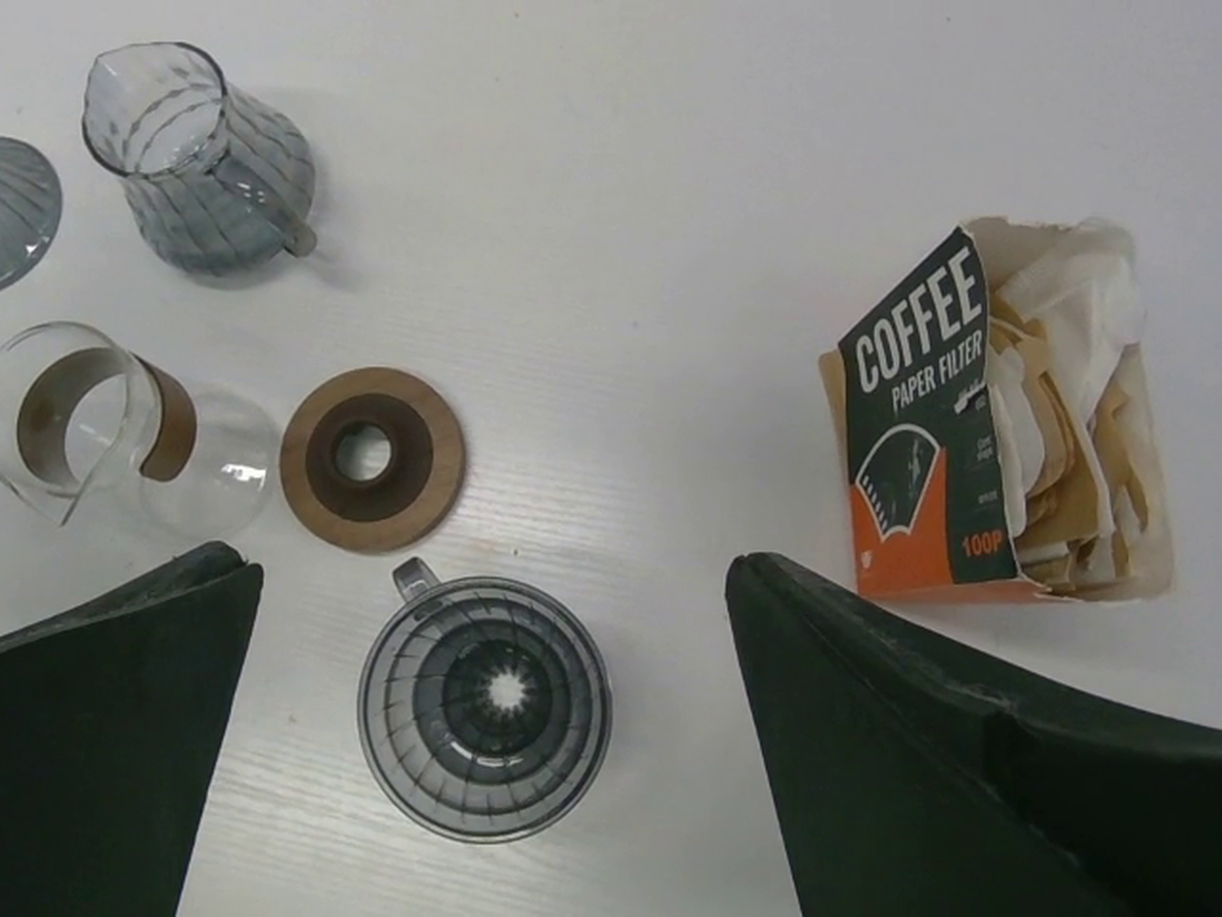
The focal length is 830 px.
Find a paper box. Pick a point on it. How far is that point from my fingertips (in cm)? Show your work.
Where the fingertips would meet: pixel (489, 556), depth ≈ 14.9 cm
Paper box: pixel (905, 371), depth ≈ 35.8 cm
Ahead = object depth - fingertip depth = 35.8 - 14.9 = 20.9 cm
Right of the fingertips ≈ 17.8 cm
Down from the fingertips ≈ -5.4 cm
Distance = sqrt(ahead^2 + right^2 + down^2) = sqrt(20.9^2 + 17.8^2 + (-5.4)^2) = 28.0 cm
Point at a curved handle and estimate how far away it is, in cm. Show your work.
Position in the image: (231, 170)
Edges: (221, 159), (311, 251)
Span in the image = sqrt((311 - 221)^2 + (251 - 159)^2) = 129 px
Real span ≈ 6.3 cm
Distance from the camera = focal length * real span / span in the image = 830 * 6.3 / 129 = 40.5 cm
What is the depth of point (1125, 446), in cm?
28.5
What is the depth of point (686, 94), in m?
0.474
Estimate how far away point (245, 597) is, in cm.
14.6
